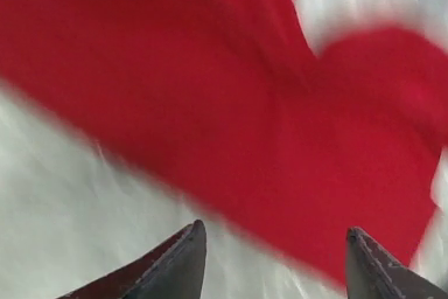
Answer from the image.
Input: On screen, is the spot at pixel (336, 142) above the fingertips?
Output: yes
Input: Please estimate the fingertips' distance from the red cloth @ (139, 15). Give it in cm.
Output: 21.7 centimetres
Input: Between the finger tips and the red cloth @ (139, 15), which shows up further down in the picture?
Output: the finger tips
